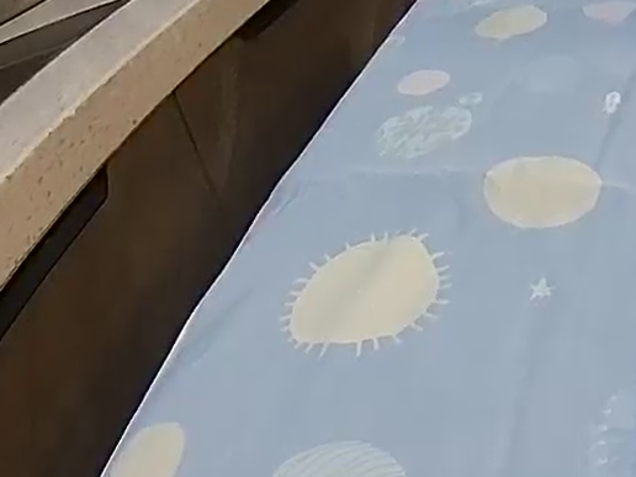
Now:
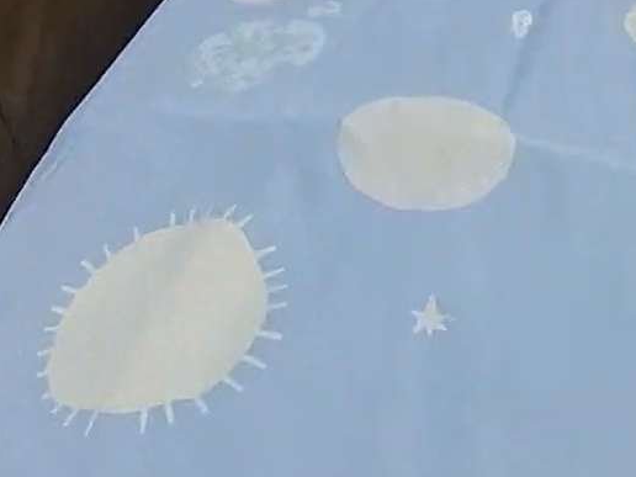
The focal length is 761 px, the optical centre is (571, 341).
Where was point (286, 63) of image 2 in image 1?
[444, 138]
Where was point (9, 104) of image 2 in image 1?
[214, 172]
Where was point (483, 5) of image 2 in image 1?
[584, 92]
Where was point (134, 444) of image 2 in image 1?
[350, 361]
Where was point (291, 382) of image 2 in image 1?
[452, 325]
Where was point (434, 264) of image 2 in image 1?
[544, 258]
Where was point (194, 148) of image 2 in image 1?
[382, 194]
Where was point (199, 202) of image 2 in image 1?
[389, 227]
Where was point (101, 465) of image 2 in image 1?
[327, 374]
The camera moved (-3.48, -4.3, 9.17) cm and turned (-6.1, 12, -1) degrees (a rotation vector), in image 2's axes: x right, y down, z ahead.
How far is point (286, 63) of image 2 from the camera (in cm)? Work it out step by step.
Same point in image 1: (444, 138)
Lens distortion: too large to triangulate
Depth by eye ≈ 23.2 cm
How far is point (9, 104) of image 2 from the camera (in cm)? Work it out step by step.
Same point in image 1: (214, 172)
Lens distortion: too large to triangulate
Depth by eye ≈ 33.1 cm
